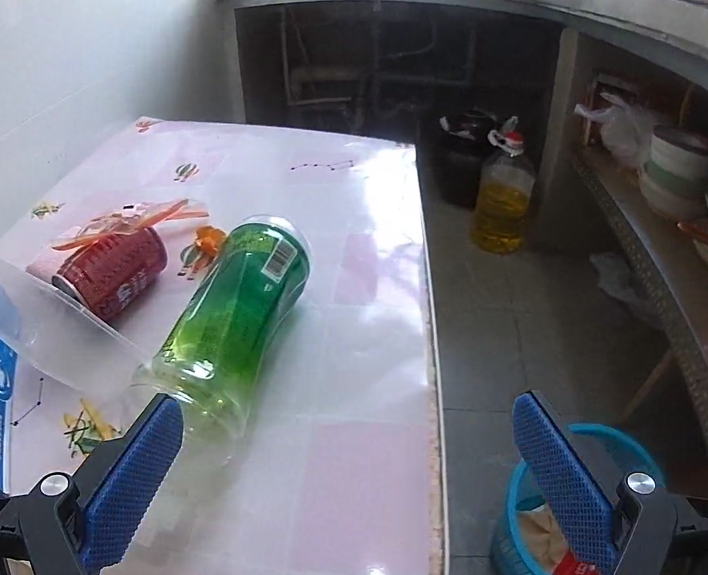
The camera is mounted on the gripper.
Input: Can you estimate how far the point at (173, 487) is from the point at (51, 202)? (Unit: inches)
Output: 20.0 inches
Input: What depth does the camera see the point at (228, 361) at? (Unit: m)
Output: 0.211 metres
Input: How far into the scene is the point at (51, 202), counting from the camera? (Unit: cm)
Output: 48.1 centimetres
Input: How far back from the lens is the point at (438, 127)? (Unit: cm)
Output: 123.4 centimetres
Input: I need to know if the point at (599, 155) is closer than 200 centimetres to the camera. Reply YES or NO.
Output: YES
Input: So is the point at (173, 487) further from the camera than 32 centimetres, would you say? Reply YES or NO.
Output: NO
